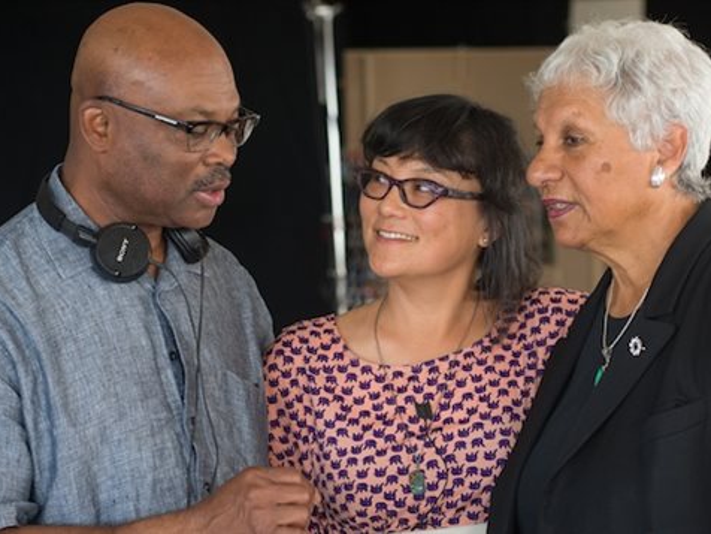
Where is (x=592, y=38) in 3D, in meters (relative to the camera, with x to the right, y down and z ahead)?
(0.43, -0.42, 2.33)

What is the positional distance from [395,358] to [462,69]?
5496 millimetres

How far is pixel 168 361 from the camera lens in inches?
89.8

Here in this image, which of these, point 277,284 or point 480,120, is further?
point 277,284

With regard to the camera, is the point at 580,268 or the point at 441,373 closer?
the point at 441,373

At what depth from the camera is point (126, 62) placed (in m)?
2.24

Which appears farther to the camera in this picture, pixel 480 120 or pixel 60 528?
pixel 480 120

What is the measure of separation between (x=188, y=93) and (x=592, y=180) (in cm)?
74

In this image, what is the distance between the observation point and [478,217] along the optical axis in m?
2.70

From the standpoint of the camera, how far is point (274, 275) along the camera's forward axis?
7.04 meters

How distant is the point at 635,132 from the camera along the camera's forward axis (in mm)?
2245

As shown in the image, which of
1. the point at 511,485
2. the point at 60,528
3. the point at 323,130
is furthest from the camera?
the point at 323,130

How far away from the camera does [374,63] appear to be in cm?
780

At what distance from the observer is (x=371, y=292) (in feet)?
21.4

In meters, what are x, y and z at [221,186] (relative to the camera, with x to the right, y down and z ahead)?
(-0.24, -0.15, 2.32)

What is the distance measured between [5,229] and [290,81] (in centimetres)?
479

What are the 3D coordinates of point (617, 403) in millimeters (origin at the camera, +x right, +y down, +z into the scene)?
(455, 236, 2203)

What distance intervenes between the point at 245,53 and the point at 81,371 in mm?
4827

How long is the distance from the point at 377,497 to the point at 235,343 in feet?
1.38

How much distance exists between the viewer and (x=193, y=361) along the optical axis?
234cm

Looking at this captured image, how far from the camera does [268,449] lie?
8.58 feet

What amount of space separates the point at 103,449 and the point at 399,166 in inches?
34.1

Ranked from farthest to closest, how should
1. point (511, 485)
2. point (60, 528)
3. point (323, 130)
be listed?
point (323, 130), point (511, 485), point (60, 528)
